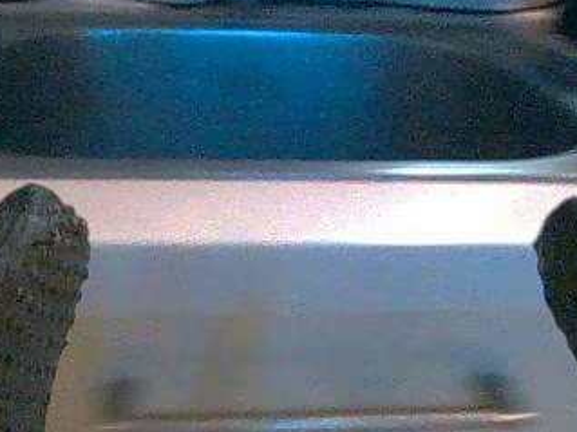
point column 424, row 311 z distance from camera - 32.5 centimetres.
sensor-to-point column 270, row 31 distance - 68.5 centimetres.
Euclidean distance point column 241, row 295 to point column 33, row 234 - 22.7 centimetres.
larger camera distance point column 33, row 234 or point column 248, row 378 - Point column 248, row 378.
